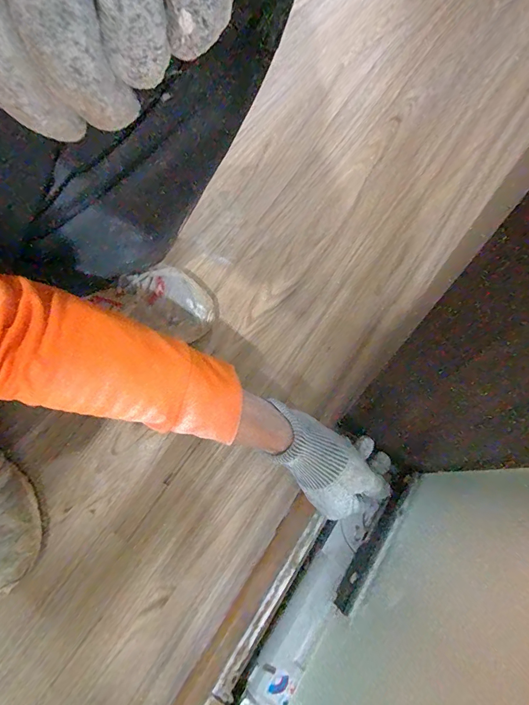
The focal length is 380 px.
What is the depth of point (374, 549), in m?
0.379
